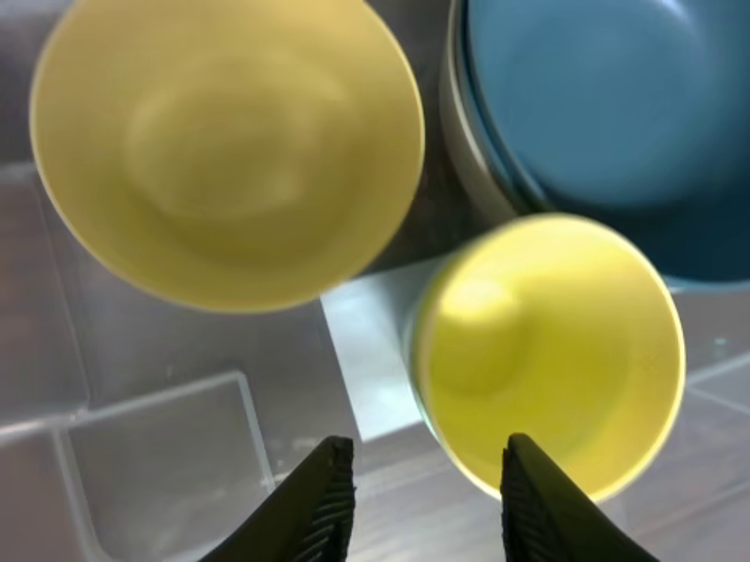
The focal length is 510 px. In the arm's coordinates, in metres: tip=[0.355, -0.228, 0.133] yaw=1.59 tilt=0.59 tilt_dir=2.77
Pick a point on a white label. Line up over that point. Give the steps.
White label: pixel (367, 358)
Going straight down, the gripper lands at: (337, 380)
Error right in the image ≈ 0.013 m
Error up in the image ≈ 0.010 m
Image right, in the arm's axes = (cos(yaw), sin(yaw)) = (cos(1.59), sin(1.59)) = (-0.019, 1.000)
Image up, in the arm's axes = (-sin(yaw), cos(yaw)) = (-1.000, -0.019)
Move = error right × image right + error up × image up = 0.013 × (-0.019, 1.000) + 0.010 × (-1.000, -0.019) = (-0.010, 0.013) m
Goal = tip + move = (0.355, -0.228) + (-0.010, 0.013) = (0.345, -0.215) m
Length of the move = √((-0.010)² + 0.013²) = 0.016 m
Lined up already (within 0.02 m)? 0.016 < 0.02, so yes
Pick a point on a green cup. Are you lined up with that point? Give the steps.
Green cup: pixel (553, 359)
Going straight down, the gripper lands at: (337, 380)
Error right in the image ≈ 0.076 m
Error up in the image ≈ 0.013 m
Image right, in the arm's axes = (cos(yaw), sin(yaw)) = (cos(1.59), sin(1.59)) = (-0.019, 1.000)
Image up, in the arm's axes = (-sin(yaw), cos(yaw)) = (-1.000, -0.019)
Move = error right × image right + error up × image up = 0.076 × (-0.019, 1.000) + 0.013 × (-1.000, -0.019) = (-0.014, 0.076) m
Goal = tip + move = (0.355, -0.228) + (-0.014, 0.076) = (0.341, -0.152) m
Length of the move = √((-0.014)² + 0.076²) = 0.077 m
Lined up (within 0.02 m)? 0.077 ≥ 0.02, so no
